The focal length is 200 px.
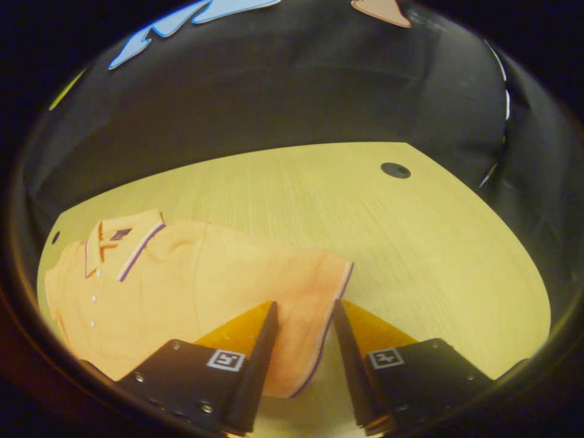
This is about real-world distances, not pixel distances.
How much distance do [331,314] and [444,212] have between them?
0.211 metres

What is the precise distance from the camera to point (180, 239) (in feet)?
0.641

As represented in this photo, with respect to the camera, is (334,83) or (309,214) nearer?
(309,214)

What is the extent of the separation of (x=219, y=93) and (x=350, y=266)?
34.6cm

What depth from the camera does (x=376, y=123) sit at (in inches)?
13.43

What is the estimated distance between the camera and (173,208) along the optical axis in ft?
0.771

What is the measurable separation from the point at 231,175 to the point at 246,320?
237 millimetres

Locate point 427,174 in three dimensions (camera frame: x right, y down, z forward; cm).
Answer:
(23.1, -8.9, 26.6)

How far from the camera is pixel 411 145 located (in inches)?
14.82

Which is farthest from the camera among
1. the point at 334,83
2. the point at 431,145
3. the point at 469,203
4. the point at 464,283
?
the point at 431,145

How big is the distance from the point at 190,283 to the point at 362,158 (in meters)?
0.321

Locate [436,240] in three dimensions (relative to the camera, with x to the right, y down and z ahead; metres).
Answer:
(0.159, 0.026, 0.170)

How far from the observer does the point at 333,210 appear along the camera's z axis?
0.212m

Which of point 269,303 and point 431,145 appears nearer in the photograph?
point 269,303

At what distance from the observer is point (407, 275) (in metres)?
0.146

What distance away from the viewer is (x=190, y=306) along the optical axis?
0.446 ft

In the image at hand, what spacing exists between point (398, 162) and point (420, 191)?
9.5 centimetres

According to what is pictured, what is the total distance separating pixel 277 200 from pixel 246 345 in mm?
181

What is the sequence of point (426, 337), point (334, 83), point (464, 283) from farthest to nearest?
point (334, 83), point (464, 283), point (426, 337)

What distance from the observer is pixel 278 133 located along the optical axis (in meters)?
0.335

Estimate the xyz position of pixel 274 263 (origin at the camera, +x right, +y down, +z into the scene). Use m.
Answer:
(-0.016, 0.045, 0.167)

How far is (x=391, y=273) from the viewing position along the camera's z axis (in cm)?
15.0

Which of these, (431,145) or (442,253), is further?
(431,145)
